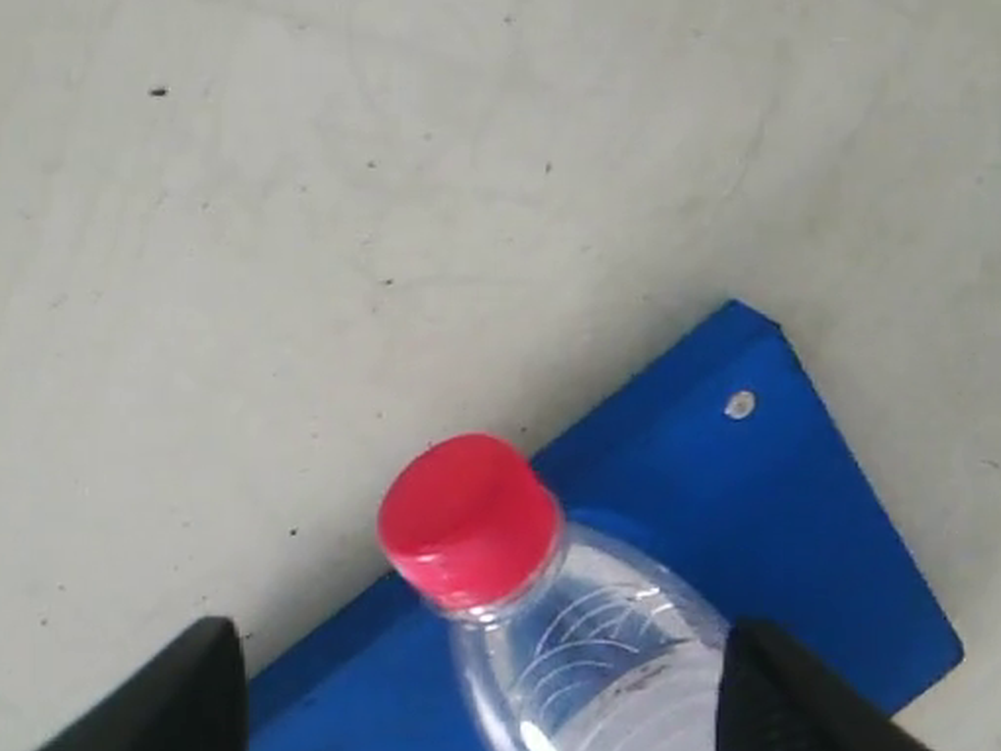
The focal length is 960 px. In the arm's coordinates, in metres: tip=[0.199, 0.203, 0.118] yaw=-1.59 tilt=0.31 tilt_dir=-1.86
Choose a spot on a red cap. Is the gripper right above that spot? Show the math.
Red cap: at (466, 514)
Going straight down, the gripper lands at: (335, 347)
Gap right in the picture ≈ 0.013 m
Gap up in the picture ≈ -0.009 m
Picture right, in the arm's axes = (cos(yaw), sin(yaw)) = (cos(-1.59), sin(-1.59)) = (-0.019, -1.000)
Picture up, in the arm's axes = (-sin(yaw), cos(yaw)) = (1.000, -0.019)
Move = gap right × picture right + gap up × picture up = 0.013 × (-0.019, -1.000) + (-0.009) × (1.000, -0.019) = (-0.009, -0.013) m
Goal = tip + move = (0.199, 0.203) + (-0.009, -0.013) = (0.190, 0.190) m
Length of the move = √((-0.009)² + (-0.013)²) = 0.016 m
Lined up (within 0.02 m)? 0.016 < 0.02, so yes
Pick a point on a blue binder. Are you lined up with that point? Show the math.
Blue binder: at (756, 532)
Going straight down, the gripper lands at: (335, 347)
Gap right in the picture ≈ 0.106 m
Gap up in the picture ≈ -0.052 m
Picture right, in the arm's axes = (cos(yaw), sin(yaw)) = (cos(-1.59), sin(-1.59)) = (-0.019, -1.000)
Picture up, in the arm's axes = (-sin(yaw), cos(yaw)) = (1.000, -0.019)
Move = gap right × picture right + gap up × picture up = 0.106 × (-0.019, -1.000) + (-0.052) × (1.000, -0.019) = (-0.054, -0.105) m
Goal = tip + move = (0.199, 0.203) + (-0.054, -0.105) = (0.145, 0.098) m
Length of the move = √((-0.054)² + (-0.105)²) = 0.118 m
Lined up (within 0.02 m)? 0.118 ≥ 0.02, so no
